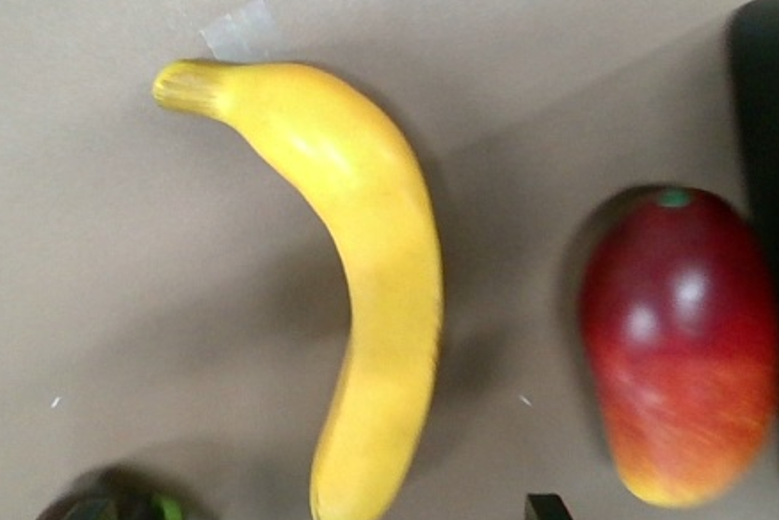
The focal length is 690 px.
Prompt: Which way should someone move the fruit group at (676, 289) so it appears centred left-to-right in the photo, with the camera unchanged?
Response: Left

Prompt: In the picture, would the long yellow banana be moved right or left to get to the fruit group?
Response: Right

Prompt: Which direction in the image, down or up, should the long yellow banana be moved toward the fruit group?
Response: Down

